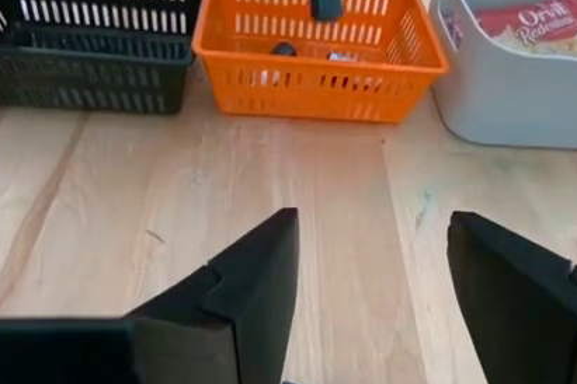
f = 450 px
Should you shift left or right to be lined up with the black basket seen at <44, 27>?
left

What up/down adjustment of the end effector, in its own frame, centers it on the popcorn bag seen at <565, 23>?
2.5 centimetres up

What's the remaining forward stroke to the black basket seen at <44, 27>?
23.7 centimetres

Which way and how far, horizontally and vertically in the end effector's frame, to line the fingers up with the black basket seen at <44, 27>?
21.5 centimetres left / 2.4 centimetres up

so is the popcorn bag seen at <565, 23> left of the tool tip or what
no

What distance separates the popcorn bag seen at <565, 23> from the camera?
33.7 centimetres

